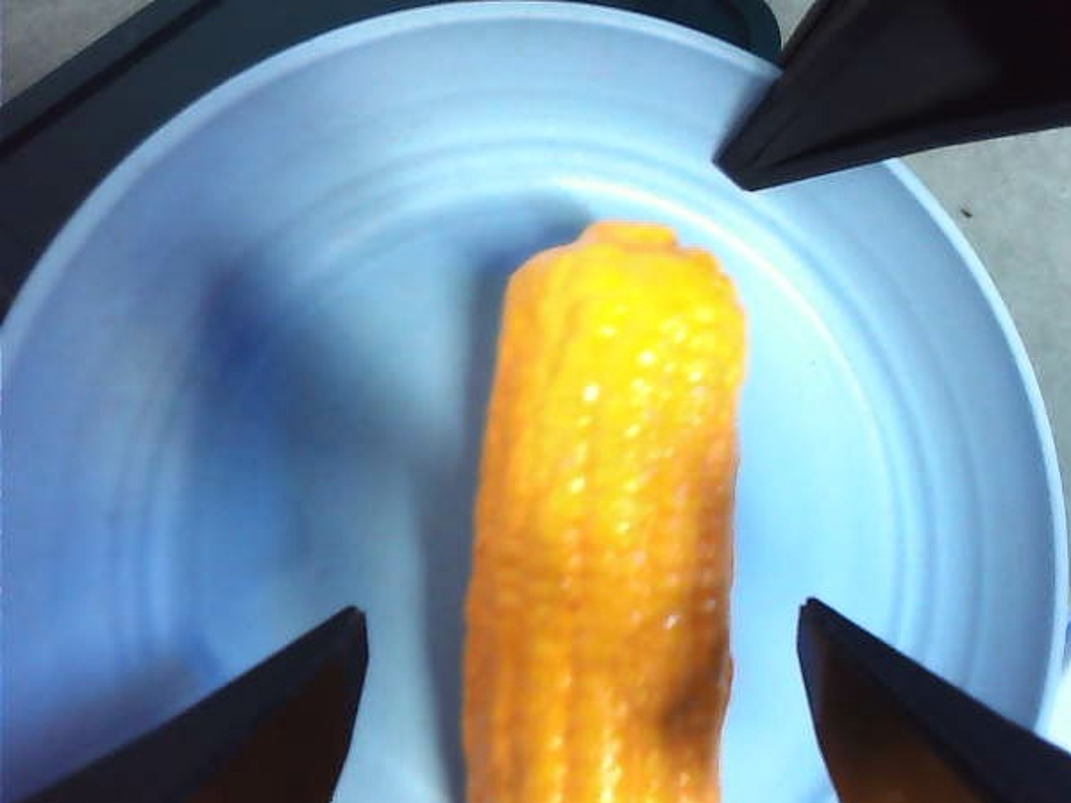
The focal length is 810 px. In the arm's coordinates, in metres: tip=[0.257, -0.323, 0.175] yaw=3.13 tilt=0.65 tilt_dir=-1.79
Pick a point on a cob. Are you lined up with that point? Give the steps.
Cob: pixel (599, 574)
Where the gripper would land, going straight down: (567, 631)
Error right in the picture ≈ 0.005 m
Error up in the picture ≈ 0.010 m
Picture right, in the arm's axes = (cos(yaw), sin(yaw)) = (cos(3.13), sin(3.13)) = (-1.000, 0.012)
Picture up, in the arm's axes = (-sin(yaw), cos(yaw)) = (-0.012, -1.000)
Move = error right · picture right + error up · picture up = 0.005 · (-1.000, 0.012) + 0.010 · (-0.012, -1.000) = (-0.005, -0.010) m
Target = tip + move = (0.257, -0.323) + (-0.005, -0.010) = (0.252, -0.333) m
Length of the move = √((-0.005)² + (-0.010)²) = 0.011 m
Lined up (within 0.02 m)? 0.011 < 0.02, so yes
